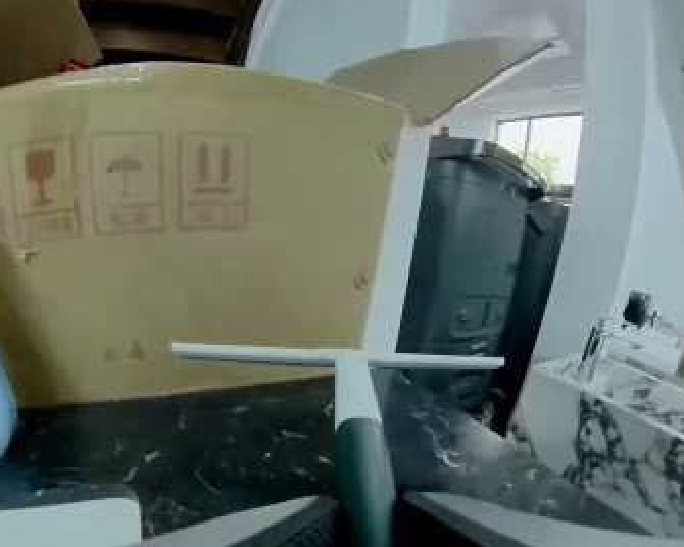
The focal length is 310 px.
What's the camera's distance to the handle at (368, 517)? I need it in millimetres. 81 mm.
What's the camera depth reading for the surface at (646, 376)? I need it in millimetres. 630 mm.
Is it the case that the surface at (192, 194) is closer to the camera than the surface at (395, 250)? Yes.
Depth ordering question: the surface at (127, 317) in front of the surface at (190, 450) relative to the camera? No.
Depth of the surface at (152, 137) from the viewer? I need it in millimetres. 191 mm.
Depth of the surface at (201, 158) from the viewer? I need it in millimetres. 210 mm.
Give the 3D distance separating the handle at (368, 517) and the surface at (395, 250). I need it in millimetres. 556 mm.
